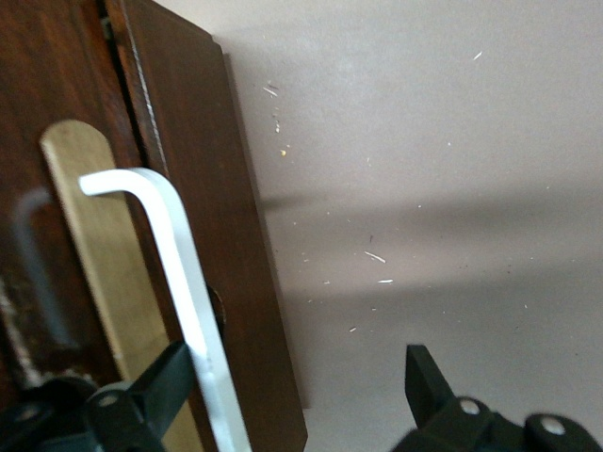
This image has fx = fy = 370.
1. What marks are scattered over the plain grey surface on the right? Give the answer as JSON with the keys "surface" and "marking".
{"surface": "grey", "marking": "small pale specks and slivers"}
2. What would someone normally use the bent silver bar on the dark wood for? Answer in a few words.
Pulling it open or shut
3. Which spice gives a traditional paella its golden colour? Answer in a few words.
Saffron
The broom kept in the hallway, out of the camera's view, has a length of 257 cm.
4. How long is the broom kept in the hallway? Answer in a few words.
257 cm
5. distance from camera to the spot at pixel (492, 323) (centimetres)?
27.2
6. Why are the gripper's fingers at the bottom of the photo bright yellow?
The gripper's fingers are actually black, not bright yellow.
